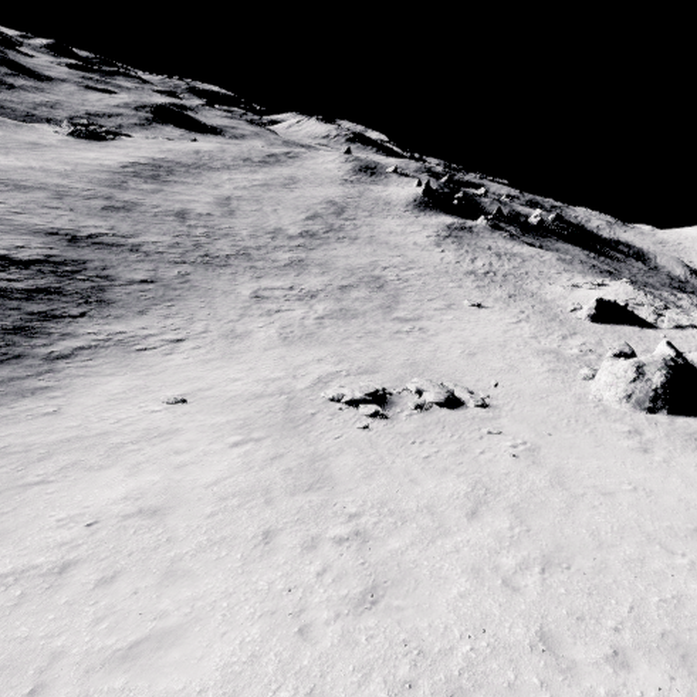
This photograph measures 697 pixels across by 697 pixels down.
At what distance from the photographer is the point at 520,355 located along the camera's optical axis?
1103 inches

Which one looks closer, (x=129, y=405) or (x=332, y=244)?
(x=129, y=405)

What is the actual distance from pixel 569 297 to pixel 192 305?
3692 centimetres

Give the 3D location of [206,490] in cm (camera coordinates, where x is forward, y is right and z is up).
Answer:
(1267, -390, -390)

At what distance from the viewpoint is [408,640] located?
809 cm

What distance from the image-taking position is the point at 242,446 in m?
15.2

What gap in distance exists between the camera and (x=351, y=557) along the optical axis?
33.4 feet

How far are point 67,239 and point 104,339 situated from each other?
18167 millimetres

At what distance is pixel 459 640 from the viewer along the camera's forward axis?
8.08 metres

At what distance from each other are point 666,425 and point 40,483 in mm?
21490

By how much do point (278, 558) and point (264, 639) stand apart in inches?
79.7

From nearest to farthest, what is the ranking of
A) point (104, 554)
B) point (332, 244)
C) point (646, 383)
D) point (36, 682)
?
point (36, 682), point (104, 554), point (646, 383), point (332, 244)

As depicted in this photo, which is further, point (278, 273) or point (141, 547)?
point (278, 273)

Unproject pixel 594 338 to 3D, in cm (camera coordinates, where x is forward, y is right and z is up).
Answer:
(3479, 1895, 80)

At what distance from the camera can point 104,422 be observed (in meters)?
16.3

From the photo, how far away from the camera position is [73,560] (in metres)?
9.97

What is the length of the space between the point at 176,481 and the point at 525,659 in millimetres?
9552

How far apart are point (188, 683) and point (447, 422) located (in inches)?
486

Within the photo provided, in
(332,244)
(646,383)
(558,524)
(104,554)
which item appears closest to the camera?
(104,554)

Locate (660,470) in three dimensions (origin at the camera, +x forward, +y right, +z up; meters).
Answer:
(14.09, 9.69, -3.76)

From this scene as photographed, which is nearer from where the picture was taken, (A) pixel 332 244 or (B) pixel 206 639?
(B) pixel 206 639

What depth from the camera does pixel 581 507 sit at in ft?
39.6

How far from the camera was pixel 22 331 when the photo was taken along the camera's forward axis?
2202 cm
